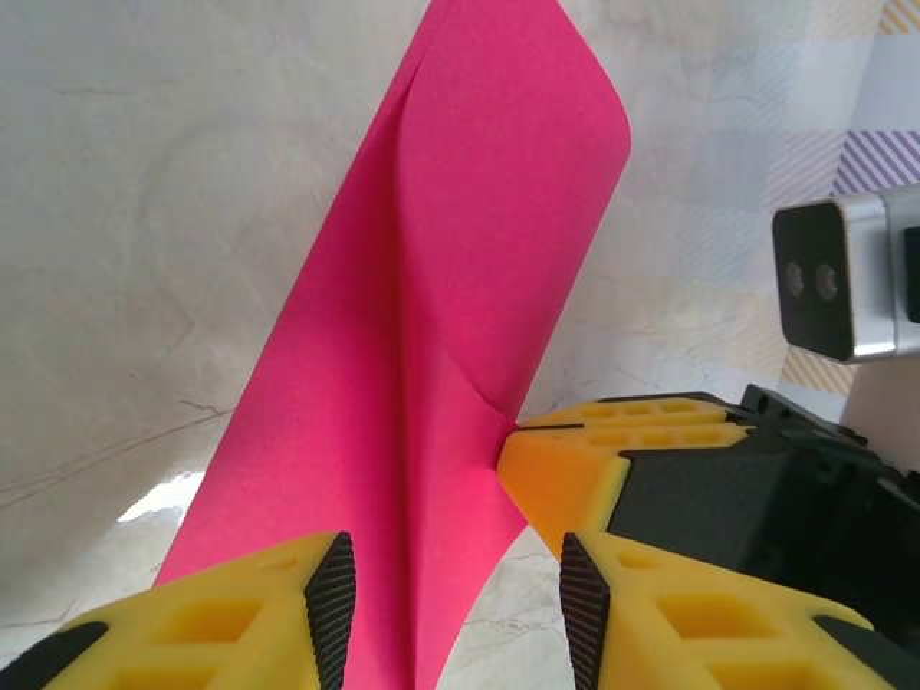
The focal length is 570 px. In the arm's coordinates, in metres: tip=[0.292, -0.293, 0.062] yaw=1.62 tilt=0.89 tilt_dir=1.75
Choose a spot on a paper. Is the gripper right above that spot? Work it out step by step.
Paper: at (378, 408)
Going straight down, the gripper lands at: (296, 470)
Gap right in the image ≈ 0.023 m
Gap up in the image ≈ 0.006 m
Image right, in the arm's axes = (cos(yaw), sin(yaw)) = (cos(1.62), sin(1.62)) = (-0.049, 0.999)
Image up, in the arm's axes = (-sin(yaw), cos(yaw)) = (-0.999, -0.049)
Move = gap right * image right + gap up * image up = 0.023 * (-0.049, 0.999) + 0.006 * (-0.999, -0.049) = (-0.007, 0.023) m
New position = tip + move = (0.292, -0.293) + (-0.007, 0.023) = (0.285, -0.270) m
Length of the move = sqrt((-0.007)^2 + 0.023^2) = 0.024 m
Lined up (within 0.02 m)? 0.024 >= 0.02, so no
